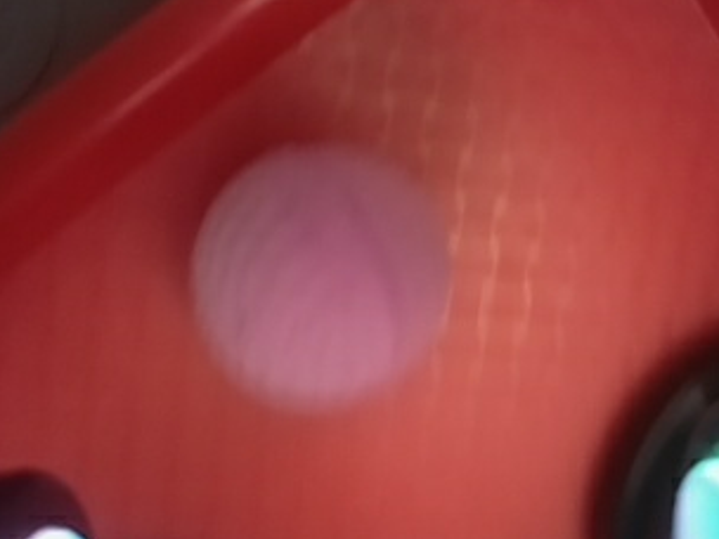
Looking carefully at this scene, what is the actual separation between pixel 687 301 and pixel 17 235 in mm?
125

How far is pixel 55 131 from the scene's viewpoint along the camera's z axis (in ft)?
0.39

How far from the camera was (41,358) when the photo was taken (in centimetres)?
14.0

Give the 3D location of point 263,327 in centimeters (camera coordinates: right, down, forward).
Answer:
(-1.4, 0.8, 11.3)

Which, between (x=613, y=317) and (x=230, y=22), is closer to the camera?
(x=230, y=22)

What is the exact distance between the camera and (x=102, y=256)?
0.14 meters

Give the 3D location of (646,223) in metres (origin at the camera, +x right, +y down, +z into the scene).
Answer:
(0.056, -0.009, 0.150)

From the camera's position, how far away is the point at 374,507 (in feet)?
0.51

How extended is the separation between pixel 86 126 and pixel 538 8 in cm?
8.1

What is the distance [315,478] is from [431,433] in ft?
0.08

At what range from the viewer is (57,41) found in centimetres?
13.6

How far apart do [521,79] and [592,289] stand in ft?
0.14

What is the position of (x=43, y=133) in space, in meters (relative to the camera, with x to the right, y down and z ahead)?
(-0.047, -0.020, 0.118)

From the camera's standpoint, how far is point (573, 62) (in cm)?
14.2

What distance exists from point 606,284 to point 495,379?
0.094ft

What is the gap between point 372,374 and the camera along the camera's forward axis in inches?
4.54

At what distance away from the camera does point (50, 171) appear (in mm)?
120

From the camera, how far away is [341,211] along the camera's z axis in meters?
0.11

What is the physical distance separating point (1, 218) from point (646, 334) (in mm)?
120

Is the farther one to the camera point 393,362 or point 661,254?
point 661,254
